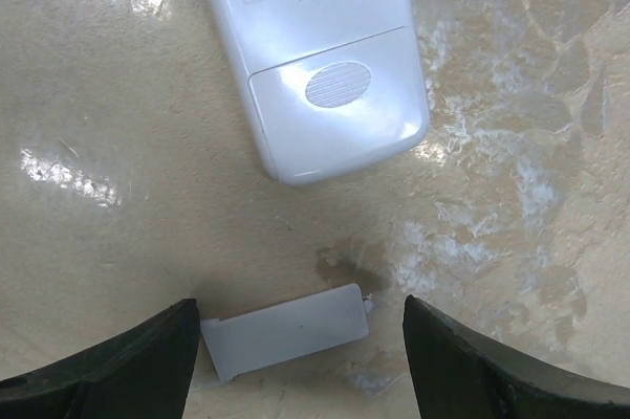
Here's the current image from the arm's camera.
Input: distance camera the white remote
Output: 11.5 cm
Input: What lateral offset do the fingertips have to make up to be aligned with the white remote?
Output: right 0.9 cm
